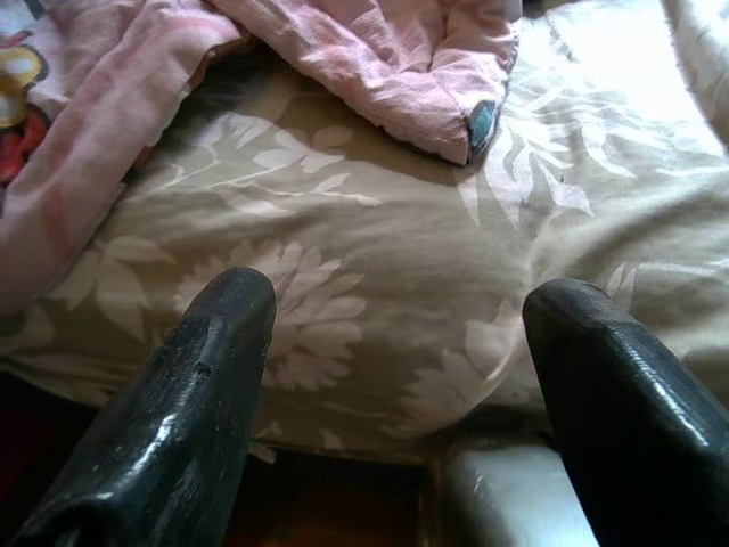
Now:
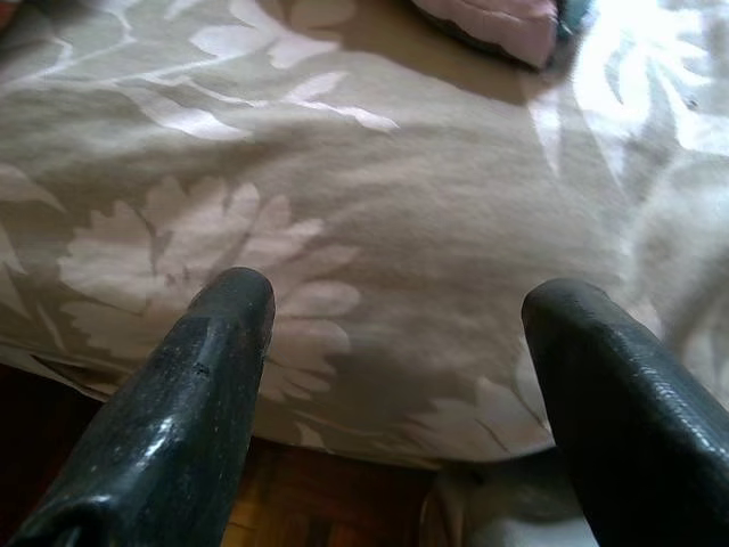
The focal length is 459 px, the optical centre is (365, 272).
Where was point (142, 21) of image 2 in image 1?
[223, 150]
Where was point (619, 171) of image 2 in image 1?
[516, 220]
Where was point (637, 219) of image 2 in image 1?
[530, 247]
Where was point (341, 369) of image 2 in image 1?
[356, 354]
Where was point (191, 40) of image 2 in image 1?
[254, 159]
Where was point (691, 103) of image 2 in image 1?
[561, 178]
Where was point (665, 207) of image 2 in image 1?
[547, 240]
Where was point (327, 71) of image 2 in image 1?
[337, 173]
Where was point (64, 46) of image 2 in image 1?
[178, 168]
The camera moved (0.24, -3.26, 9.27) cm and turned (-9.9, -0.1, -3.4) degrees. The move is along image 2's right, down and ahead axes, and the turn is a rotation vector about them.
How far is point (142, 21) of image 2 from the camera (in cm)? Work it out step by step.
Same point in image 1: (223, 150)
Lens distortion: small
Corrected for the turn = (223, 150) rotated by (9.9, 0.1, 3.4) degrees = (225, 51)
Disparity in x = 225 − 142 = 83 px
Pixels from centre = 225 − 365 = -140 px
Depth = (focal length × move right − pixels from centre × move ahead) ÷ disparity = (459 × 0.24 − (-140) × 9.27) ÷ 83 = (110.16 − (-1297.8)) ÷ 83 = 1407.96 ÷ 83 = 17.0 cm
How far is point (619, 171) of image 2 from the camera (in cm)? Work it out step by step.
Same point in image 1: (516, 220)
Lens distortion: small
Corrected for the turn = (516, 220) rotated by (9.9, 0.1, 3.4) degrees = (527, 147)
Disparity in x = 527 − 619 = -92 px
Pixels from centre = 527 − 365 = 162 px
Depth = (focal length × move right − pixels from centre × move ahead) ÷ disparity = (459 × 0.24 − 162 × 9.27) ÷ (-92) = (110.16 − 1501.74) ÷ (-92) = -1391.58 ÷ (-92) = 15.1 cm
